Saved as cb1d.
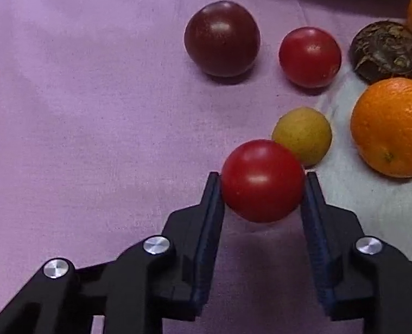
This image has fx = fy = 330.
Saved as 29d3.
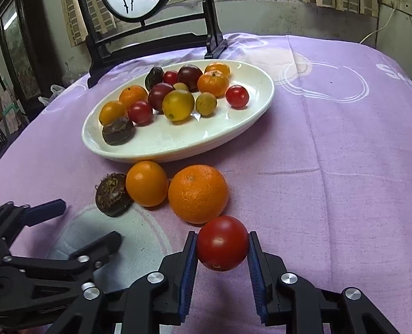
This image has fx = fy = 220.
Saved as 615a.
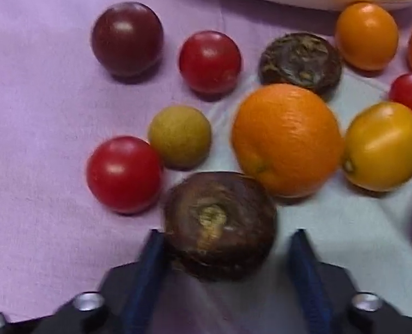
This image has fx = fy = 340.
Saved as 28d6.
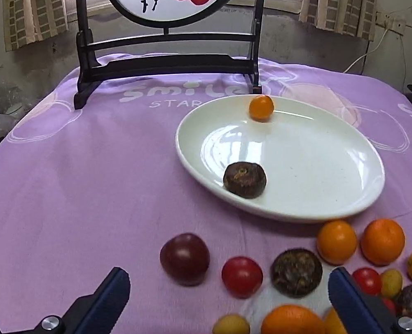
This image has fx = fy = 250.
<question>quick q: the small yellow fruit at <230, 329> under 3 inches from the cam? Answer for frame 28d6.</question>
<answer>Nope</answer>
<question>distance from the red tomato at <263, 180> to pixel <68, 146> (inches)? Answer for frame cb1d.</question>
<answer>About 4.4 inches</answer>
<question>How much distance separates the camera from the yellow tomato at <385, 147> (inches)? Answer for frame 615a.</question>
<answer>About 4.5 inches</answer>
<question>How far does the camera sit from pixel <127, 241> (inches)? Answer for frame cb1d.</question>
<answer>About 5.7 inches</answer>
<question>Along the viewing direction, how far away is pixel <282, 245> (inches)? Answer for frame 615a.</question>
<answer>About 5.0 inches</answer>
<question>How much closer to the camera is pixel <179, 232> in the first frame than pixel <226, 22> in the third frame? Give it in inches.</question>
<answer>3.8 inches</answer>
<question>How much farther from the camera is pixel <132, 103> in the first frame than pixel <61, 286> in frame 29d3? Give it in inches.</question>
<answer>3.3 inches</answer>
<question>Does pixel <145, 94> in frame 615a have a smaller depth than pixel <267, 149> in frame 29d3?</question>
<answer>Yep</answer>
